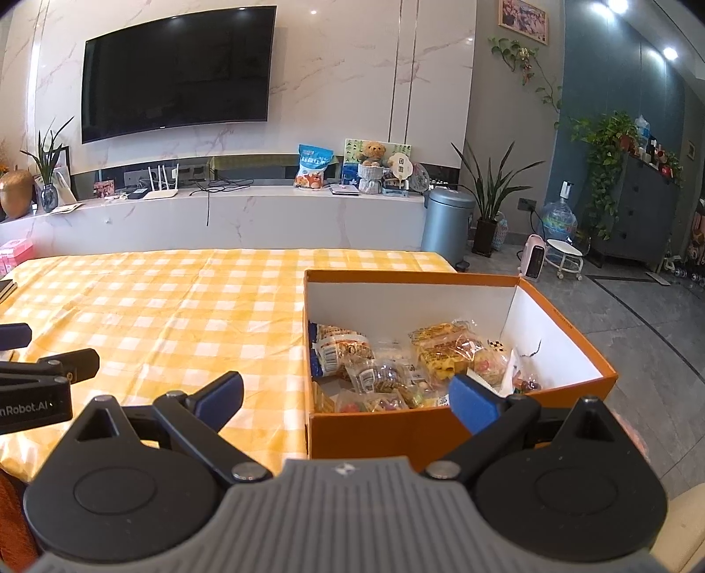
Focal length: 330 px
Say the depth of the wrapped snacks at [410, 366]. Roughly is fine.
380 millimetres
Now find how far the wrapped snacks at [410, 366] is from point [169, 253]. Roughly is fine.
579 millimetres
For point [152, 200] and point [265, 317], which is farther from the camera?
point [152, 200]
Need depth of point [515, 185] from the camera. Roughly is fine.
1957 millimetres
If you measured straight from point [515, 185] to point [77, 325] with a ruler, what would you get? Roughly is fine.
2365 millimetres
